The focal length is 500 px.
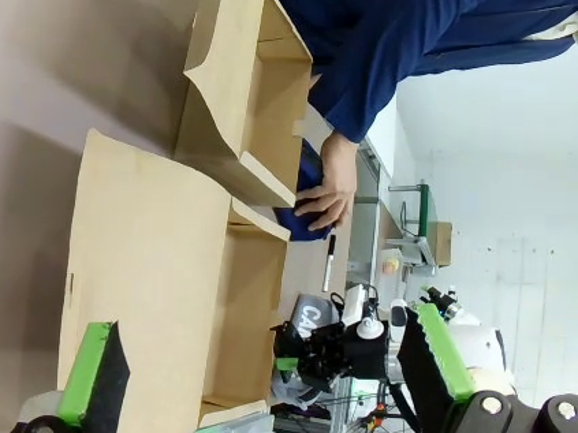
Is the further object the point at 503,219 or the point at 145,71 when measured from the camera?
the point at 503,219

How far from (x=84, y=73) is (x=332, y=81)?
37.1 cm

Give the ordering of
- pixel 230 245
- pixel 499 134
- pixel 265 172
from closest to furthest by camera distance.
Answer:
pixel 265 172
pixel 230 245
pixel 499 134

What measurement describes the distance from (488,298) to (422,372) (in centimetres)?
360.1

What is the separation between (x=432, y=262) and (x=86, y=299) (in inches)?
102.03

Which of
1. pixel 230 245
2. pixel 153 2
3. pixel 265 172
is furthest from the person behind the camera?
pixel 230 245

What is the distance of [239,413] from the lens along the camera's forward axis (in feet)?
1.824

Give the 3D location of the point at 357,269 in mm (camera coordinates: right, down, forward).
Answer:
(309, 239, 2208)

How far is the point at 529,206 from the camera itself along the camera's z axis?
3.449m

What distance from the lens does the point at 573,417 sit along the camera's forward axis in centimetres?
9.3

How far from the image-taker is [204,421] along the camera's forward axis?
1.575 ft

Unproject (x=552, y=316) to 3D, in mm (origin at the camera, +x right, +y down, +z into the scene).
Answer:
(1905, 718, 3180)

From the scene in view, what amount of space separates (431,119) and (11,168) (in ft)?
11.002

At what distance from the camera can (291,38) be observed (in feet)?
2.284

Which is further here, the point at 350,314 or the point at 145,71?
the point at 350,314

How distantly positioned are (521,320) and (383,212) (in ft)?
5.791

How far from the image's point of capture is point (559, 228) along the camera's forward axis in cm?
332.2

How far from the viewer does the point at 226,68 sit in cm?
44.5

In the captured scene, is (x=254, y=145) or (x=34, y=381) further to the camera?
(x=254, y=145)

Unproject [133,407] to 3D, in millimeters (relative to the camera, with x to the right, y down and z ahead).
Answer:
(-119, 152, 357)

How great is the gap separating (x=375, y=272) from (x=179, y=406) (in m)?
1.808

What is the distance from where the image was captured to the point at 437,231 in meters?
2.759

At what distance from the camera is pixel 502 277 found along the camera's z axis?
11.138ft
